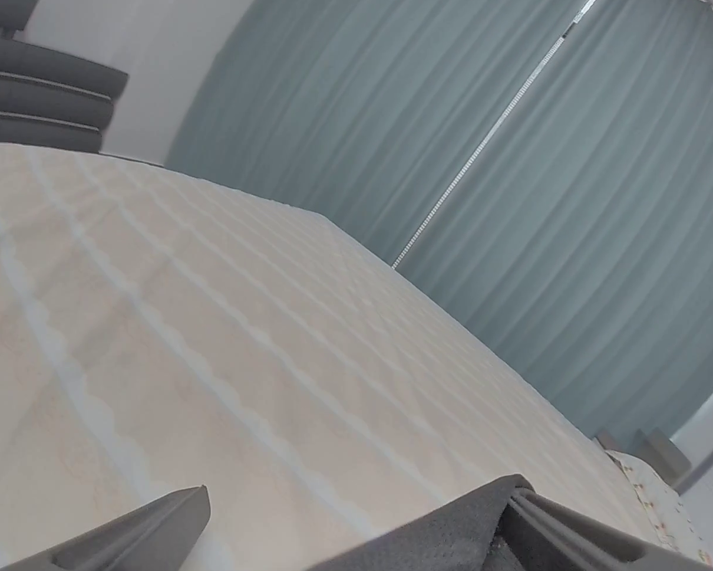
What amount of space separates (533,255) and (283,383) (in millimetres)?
1303

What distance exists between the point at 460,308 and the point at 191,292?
4.093 feet

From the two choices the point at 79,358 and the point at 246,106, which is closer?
the point at 79,358

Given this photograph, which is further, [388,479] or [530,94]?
[530,94]

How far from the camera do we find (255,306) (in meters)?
0.29

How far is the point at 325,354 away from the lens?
29.3 cm

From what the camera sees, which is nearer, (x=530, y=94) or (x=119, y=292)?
(x=119, y=292)

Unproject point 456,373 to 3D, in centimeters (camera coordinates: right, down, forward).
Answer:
(17.7, 14.9, 50.6)

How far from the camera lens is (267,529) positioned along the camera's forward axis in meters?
0.11

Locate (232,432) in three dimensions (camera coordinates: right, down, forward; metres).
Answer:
(-0.072, 0.082, 0.153)

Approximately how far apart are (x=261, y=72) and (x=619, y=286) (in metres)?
2.08

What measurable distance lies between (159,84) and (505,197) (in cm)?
192.9

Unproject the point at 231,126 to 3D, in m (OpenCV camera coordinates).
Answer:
(-0.701, -0.935, 1.623)

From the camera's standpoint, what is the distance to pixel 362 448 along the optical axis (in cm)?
20.5

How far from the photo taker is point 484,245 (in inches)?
50.44

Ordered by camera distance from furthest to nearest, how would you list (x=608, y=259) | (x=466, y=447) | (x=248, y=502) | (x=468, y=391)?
(x=608, y=259), (x=468, y=391), (x=466, y=447), (x=248, y=502)

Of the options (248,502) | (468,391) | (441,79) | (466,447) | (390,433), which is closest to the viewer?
(248,502)

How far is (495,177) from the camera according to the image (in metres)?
1.24

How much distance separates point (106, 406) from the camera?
11.7 cm

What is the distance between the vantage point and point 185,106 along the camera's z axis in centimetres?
168.1

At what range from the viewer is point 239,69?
1575 millimetres

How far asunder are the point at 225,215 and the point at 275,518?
1.563 ft

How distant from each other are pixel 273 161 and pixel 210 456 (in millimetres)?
1652
